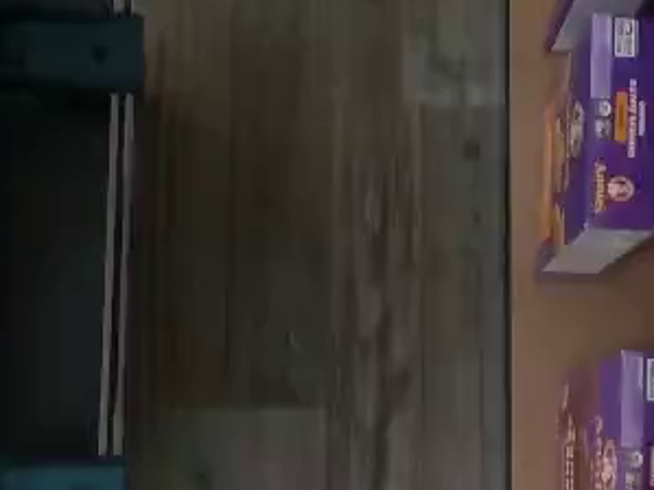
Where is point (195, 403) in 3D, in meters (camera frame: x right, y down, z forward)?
(-0.101, 0.122, 1.034)

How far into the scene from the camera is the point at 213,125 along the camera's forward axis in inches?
41.83

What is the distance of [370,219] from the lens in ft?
3.434

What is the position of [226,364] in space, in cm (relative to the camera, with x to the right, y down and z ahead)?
(-7.8, 9.3, 103.7)

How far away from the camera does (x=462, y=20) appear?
106.6cm

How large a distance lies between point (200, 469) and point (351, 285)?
182mm

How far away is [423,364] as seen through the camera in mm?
1029

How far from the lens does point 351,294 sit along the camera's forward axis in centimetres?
103.9

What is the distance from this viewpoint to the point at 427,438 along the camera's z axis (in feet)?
3.349

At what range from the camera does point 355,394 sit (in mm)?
1028

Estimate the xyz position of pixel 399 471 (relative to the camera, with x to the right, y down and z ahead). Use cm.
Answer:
(5.6, 17.4, 101.8)

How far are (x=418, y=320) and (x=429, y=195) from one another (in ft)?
0.328

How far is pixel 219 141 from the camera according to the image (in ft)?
3.480

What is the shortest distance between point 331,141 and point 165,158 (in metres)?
0.132

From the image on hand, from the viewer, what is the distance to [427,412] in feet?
3.359

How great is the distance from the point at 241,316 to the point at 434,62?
0.839 feet
